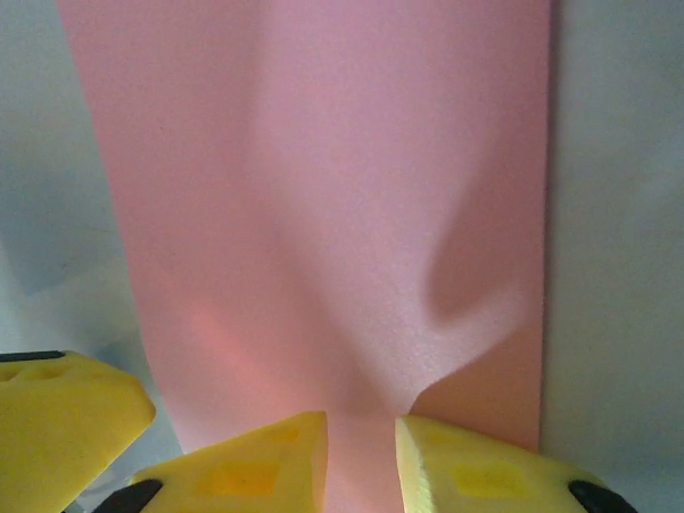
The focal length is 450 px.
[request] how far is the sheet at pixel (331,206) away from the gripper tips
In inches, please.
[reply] Around 1.9 in.
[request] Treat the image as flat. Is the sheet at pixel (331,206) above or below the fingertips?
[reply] Above.
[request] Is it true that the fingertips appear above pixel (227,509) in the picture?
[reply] Yes.
